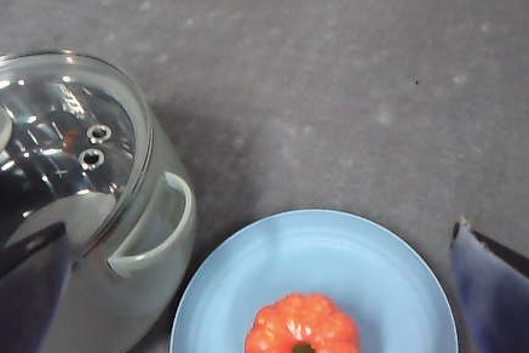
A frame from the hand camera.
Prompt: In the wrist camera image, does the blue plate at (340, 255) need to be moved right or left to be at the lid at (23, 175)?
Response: left

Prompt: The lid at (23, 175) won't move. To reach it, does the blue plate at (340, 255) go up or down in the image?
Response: up

